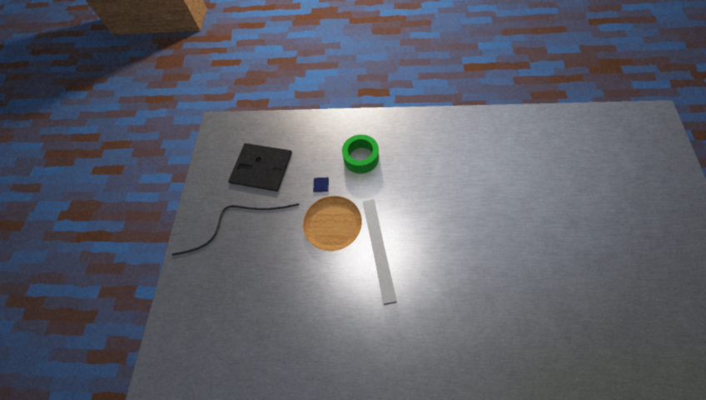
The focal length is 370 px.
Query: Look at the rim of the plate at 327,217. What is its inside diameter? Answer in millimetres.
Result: 165 mm.
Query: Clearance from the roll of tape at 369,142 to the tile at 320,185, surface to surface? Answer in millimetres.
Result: 65 mm.
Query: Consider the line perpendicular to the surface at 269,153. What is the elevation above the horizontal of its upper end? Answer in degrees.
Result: 90°.
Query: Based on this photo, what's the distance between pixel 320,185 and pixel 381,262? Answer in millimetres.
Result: 303 mm.
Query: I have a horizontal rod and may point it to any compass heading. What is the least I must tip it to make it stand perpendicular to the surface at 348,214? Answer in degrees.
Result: 89°.
